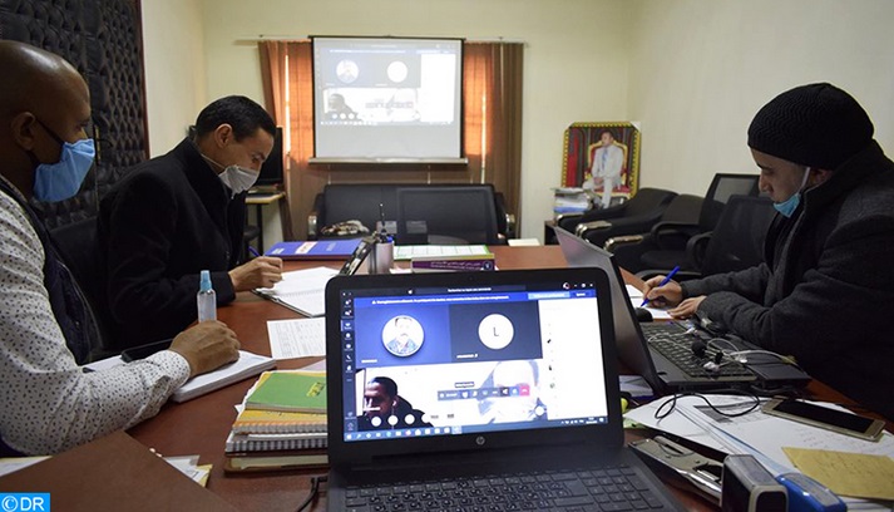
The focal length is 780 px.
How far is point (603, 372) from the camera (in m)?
0.997
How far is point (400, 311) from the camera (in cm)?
97.9
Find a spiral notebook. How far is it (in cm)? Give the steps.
Pixel: (301, 290)
Endpoints: (255, 293), (337, 272)
Size in the image = √((337 - 255)² + (293 - 272)²) = 85 px
Real size ≈ 20.1 cm
Distance = focal length · real size / size in the image = 780 · 20.1 / 85 = 184.4 cm
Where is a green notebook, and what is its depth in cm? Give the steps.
Pixel: (290, 392)
Endpoints: (248, 397), (325, 390)
Size in the image = √((325 - 248)² + (397 - 390)²) = 77 px
Real size ≈ 10.8 cm
Distance = focal length · real size / size in the image = 780 · 10.8 / 77 = 109.4 cm
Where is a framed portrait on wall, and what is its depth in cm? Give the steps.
Pixel: (602, 161)
Endpoints: (582, 123), (623, 200)
Size in the image = √((623 - 582)² + (200 - 123)²) = 87 px
Real size ≈ 52.0 cm
Distance = focal length · real size / size in the image = 780 · 52.0 / 87 = 466.2 cm
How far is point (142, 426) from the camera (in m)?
1.096
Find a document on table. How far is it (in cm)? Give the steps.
Pixel: (206, 378)
Endpoints: (85, 370), (273, 365)
Size in the image = √((273 - 85)² + (370 - 365)²) = 188 px
Real size ≈ 30.0 cm
Distance = focal length · real size / size in the image = 780 · 30.0 / 188 = 124.5 cm
